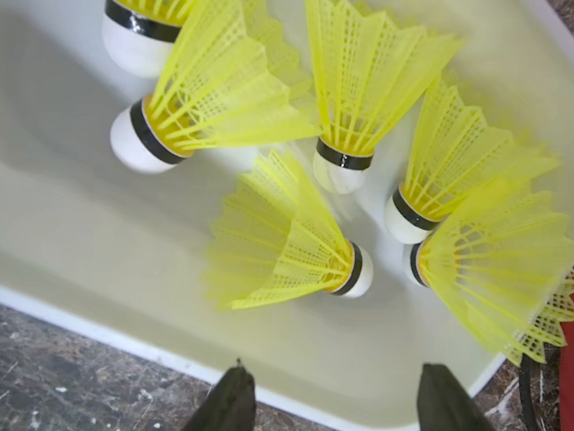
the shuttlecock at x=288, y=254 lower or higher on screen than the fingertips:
higher
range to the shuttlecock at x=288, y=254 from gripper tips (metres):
0.06
